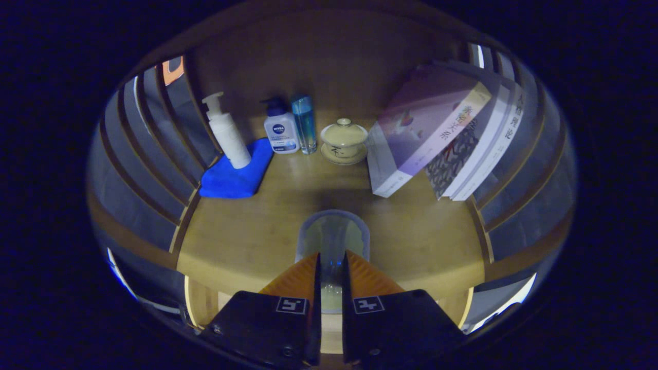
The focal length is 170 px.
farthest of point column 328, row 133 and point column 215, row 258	Point column 328, row 133
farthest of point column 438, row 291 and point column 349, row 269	Point column 438, row 291
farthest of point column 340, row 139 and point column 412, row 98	Point column 340, row 139
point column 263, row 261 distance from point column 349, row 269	15.8 cm
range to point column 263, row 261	20.3 cm
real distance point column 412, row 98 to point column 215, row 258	42.0 cm
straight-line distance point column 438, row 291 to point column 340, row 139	31.4 cm
